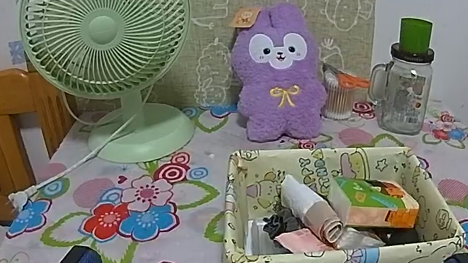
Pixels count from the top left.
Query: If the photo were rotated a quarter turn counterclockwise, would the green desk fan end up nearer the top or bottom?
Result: bottom
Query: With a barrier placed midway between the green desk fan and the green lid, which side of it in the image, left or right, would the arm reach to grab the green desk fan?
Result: left
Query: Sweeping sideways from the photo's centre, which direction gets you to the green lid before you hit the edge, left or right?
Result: right
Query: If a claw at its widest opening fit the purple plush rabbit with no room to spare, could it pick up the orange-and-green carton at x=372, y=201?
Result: yes
